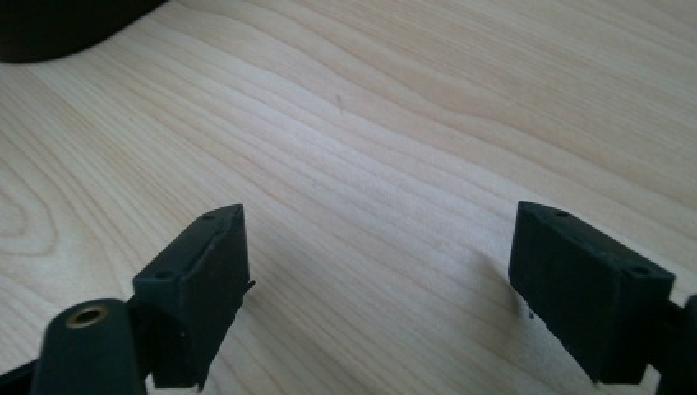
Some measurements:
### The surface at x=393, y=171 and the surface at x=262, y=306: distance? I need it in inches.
Just about 2.4 in.

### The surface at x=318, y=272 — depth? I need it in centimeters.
The depth is 10.9 cm.

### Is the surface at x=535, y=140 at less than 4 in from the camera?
No.

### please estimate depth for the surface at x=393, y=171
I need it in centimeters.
Its depth is about 12.5 cm.

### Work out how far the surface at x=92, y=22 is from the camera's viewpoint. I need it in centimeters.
Maybe 15.3 cm.

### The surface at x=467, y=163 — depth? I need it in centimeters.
The surface at x=467, y=163 sits about 12.6 cm away.

